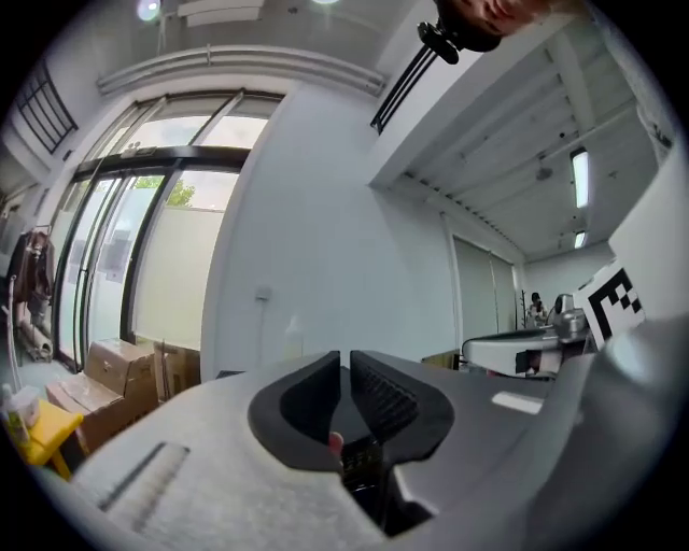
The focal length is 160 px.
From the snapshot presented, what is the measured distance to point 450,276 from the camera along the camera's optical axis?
5.437ft

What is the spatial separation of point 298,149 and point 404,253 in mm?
1399

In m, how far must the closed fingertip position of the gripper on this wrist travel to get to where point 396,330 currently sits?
1.29

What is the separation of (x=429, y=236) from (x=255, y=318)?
1.78 meters

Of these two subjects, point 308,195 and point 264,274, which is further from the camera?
point 308,195

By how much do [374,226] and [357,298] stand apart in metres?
0.65

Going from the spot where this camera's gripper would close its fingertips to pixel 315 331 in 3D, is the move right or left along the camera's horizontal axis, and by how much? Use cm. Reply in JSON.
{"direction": "left", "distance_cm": 19.1}

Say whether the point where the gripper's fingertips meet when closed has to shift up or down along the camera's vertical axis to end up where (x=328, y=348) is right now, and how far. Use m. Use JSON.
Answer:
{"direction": "down", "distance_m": 0.465}

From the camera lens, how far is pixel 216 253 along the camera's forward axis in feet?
2.89

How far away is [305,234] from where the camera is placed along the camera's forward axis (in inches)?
44.90

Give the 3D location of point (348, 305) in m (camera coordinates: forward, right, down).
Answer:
(1.144, 0.032, 0.242)

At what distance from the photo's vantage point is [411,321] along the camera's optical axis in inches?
51.96

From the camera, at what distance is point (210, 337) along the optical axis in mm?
767

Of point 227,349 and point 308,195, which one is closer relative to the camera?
point 227,349

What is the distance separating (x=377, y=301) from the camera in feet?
4.05

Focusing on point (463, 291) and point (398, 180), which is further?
point (463, 291)

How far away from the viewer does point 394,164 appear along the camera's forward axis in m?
1.23

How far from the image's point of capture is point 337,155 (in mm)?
1431

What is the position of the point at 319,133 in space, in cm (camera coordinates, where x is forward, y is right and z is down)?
(142.3, -26.2, -147.0)

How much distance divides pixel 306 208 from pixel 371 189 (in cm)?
70.5

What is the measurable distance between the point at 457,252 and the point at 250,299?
251.8 centimetres

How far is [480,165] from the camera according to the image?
1257 mm

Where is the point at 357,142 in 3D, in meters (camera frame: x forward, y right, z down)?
(1.598, 0.166, -1.499)

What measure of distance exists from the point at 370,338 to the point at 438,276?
3.304ft

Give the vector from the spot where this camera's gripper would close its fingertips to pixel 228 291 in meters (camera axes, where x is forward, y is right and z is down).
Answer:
(0.774, -0.720, 0.070)

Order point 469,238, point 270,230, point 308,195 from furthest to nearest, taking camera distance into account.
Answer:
point 469,238, point 308,195, point 270,230

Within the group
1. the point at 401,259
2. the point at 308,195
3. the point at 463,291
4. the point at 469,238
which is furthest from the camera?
the point at 469,238
